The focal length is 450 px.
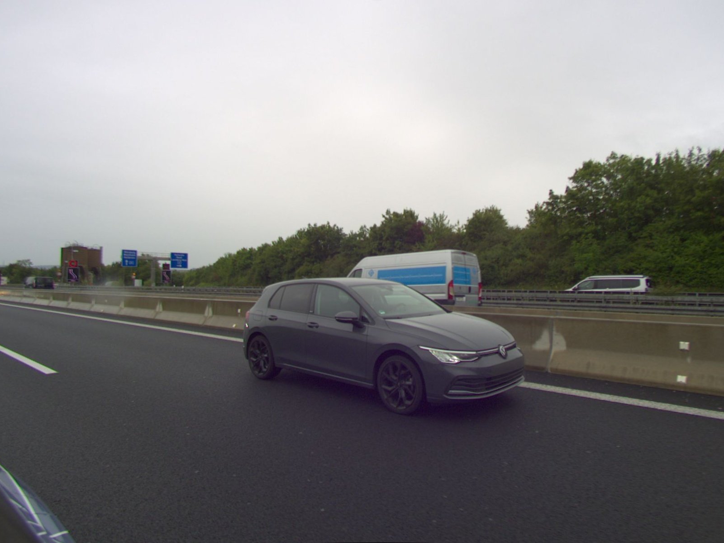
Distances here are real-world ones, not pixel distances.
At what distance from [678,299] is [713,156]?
29.7 metres

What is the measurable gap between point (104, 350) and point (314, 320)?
637cm

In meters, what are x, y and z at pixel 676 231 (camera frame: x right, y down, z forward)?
(27.80, -3.45, 38.75)

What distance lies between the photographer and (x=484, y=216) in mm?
58336

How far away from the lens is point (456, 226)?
6500 cm

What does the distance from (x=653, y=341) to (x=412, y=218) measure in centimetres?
6378

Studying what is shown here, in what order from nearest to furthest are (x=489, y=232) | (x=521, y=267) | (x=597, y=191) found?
(x=521, y=267) < (x=597, y=191) < (x=489, y=232)

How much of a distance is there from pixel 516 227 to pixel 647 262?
18835 mm

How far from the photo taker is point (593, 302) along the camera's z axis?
23.2 meters

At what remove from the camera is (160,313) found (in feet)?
53.1

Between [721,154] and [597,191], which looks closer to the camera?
[721,154]

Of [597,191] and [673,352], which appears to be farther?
[597,191]

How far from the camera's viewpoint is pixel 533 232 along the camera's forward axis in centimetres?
5222

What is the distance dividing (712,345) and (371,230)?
65559 millimetres

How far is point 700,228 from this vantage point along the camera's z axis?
3811cm

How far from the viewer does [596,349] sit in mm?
6351

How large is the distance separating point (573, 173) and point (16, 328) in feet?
161

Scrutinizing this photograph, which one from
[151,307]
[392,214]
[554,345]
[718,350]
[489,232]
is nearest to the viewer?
[718,350]

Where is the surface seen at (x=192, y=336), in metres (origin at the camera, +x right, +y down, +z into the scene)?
(-4.35, 1.64, 11.90)

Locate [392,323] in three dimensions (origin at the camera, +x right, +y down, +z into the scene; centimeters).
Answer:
(39, 65, 578)

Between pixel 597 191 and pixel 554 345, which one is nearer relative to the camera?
pixel 554 345

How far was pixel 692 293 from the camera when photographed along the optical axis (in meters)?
20.2

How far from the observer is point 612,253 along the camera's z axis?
136 feet
